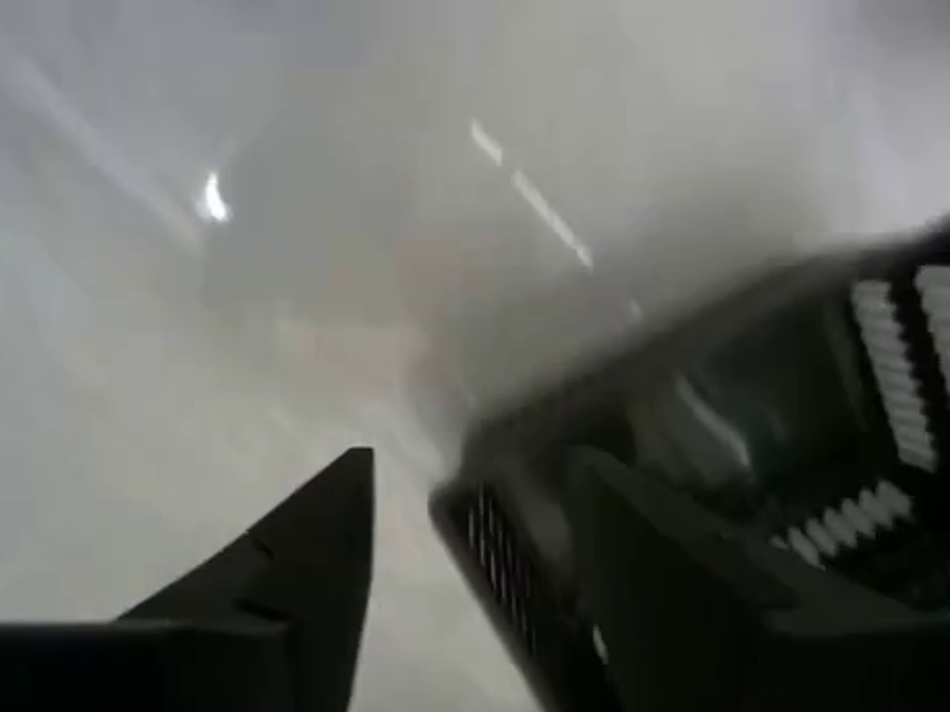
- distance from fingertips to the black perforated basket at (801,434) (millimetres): 167
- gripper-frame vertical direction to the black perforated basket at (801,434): down
